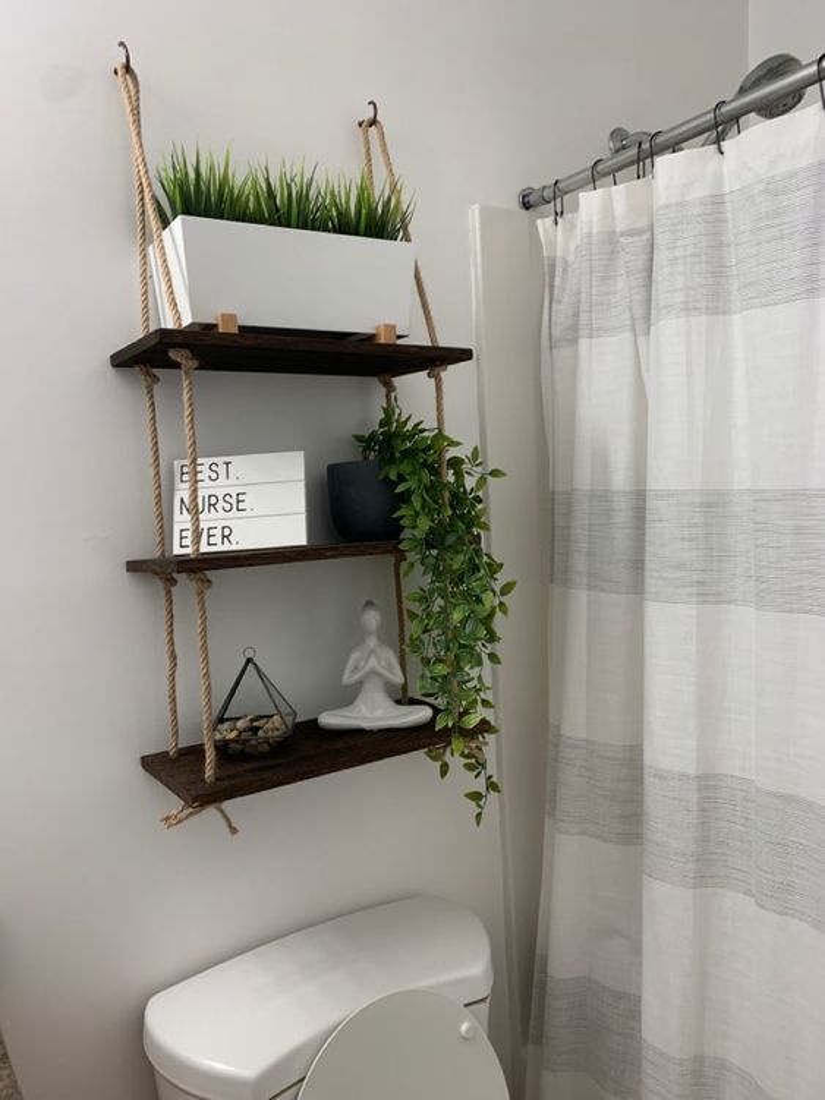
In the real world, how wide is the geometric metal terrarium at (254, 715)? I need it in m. Approximately 0.087 meters
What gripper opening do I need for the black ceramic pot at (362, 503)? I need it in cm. Approximately 10.4 centimeters
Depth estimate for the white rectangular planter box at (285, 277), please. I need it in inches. Approximately 63.8 inches
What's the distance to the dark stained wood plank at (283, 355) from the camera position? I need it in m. Approximately 1.638 meters
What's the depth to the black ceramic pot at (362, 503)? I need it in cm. Approximately 174.2 centimeters
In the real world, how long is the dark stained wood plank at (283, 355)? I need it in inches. Approximately 15.7 inches
